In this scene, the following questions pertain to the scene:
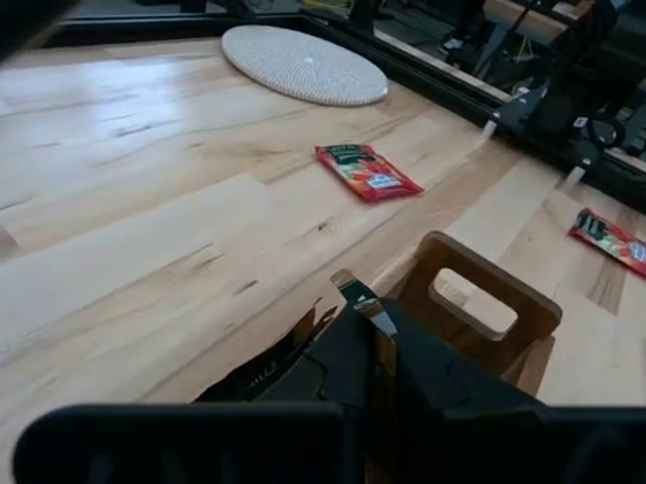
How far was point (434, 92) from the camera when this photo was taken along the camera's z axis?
0.55 m

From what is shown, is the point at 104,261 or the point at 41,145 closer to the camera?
the point at 104,261

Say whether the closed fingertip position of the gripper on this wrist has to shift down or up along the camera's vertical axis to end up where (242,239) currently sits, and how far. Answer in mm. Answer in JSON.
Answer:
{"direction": "up", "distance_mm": 21}

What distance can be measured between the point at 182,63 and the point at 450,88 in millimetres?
324

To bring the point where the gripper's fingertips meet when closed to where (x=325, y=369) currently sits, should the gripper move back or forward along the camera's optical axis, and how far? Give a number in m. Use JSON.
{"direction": "back", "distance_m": 0.039}

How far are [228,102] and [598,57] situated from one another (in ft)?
1.14

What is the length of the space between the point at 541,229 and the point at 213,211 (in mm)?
272

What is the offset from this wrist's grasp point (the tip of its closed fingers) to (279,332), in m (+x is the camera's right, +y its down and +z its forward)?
(-0.034, 0.025, 0.109)

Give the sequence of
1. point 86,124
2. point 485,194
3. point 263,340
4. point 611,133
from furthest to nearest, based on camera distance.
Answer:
point 611,133 > point 485,194 > point 86,124 > point 263,340

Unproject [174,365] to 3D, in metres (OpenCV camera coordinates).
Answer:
(-0.065, 0.054, 0.190)

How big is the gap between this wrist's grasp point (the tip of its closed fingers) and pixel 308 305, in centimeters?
13.0

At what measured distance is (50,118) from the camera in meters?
0.30

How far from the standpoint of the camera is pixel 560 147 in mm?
472

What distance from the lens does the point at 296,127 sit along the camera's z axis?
394 millimetres

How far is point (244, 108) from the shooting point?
15.52 inches

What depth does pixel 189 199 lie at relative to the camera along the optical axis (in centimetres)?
27.8

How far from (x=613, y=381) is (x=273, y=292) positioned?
206 mm

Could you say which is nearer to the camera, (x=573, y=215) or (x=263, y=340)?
(x=263, y=340)

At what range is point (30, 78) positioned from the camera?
0.34 metres

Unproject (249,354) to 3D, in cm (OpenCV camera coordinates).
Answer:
(-3.4, 5.3, 20.4)

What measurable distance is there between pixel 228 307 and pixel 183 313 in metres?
0.02

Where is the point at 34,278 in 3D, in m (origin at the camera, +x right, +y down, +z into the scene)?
(-0.135, 0.017, 0.205)

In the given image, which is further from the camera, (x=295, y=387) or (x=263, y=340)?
(x=263, y=340)

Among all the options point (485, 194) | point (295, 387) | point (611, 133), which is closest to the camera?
point (295, 387)

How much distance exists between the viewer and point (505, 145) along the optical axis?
0.49 metres

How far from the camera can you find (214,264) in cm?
24.2

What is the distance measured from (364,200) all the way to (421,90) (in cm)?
29.0
